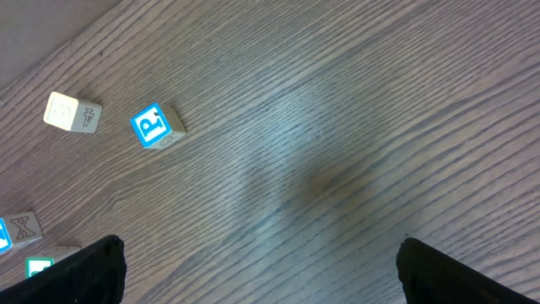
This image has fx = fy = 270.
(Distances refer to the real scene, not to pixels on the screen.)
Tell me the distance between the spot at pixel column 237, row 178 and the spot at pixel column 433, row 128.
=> 174 mm or so.
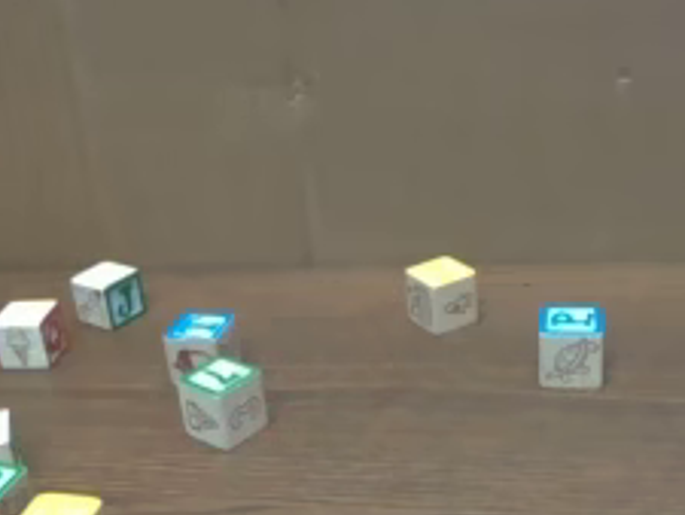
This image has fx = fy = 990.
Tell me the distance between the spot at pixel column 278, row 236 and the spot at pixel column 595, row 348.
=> 251 mm or so.
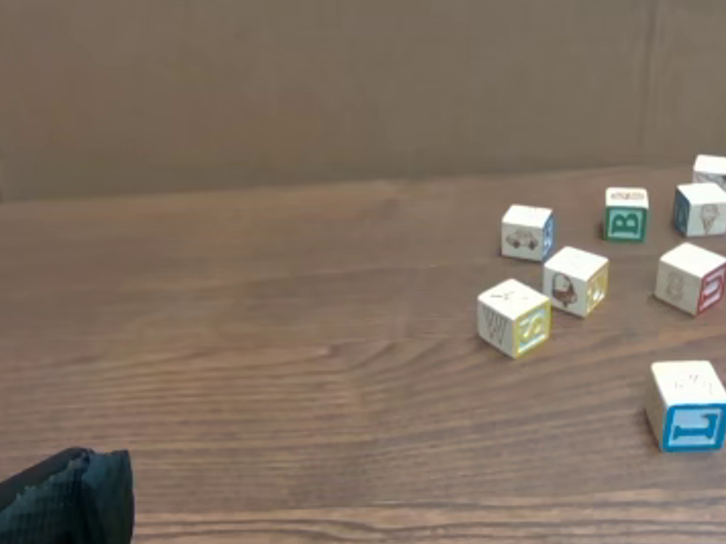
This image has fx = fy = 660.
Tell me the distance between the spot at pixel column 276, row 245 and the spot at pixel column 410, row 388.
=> 209 mm or so.
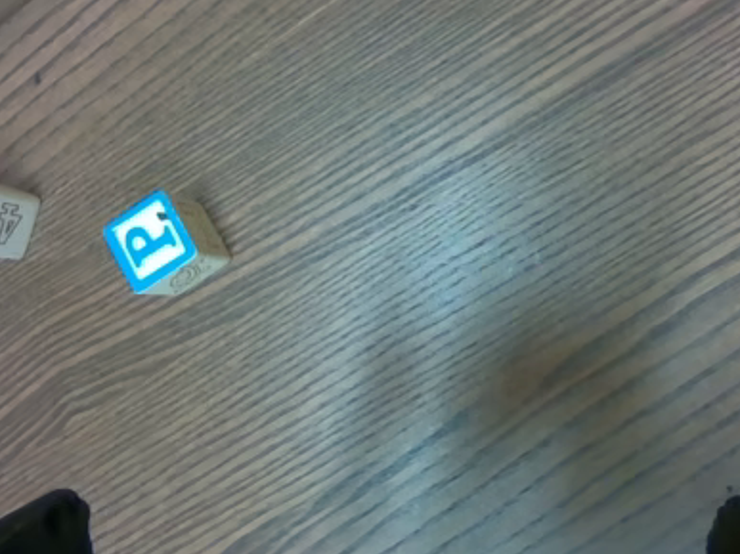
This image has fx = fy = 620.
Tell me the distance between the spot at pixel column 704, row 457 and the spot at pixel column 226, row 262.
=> 204 mm or so.
